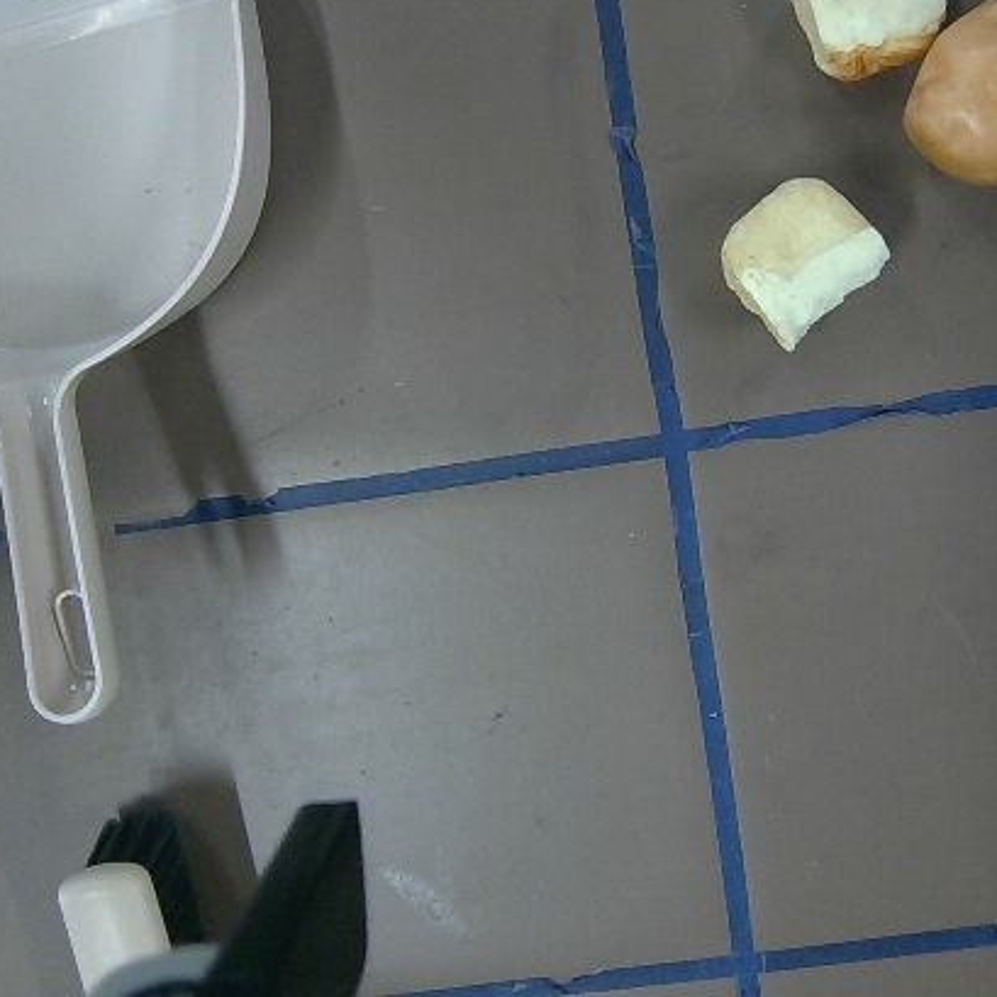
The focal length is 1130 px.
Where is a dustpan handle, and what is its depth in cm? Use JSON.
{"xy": [54, 547], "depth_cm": 42.8}
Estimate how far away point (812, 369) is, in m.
0.483
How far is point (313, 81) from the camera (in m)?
0.480
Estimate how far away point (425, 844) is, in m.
0.510
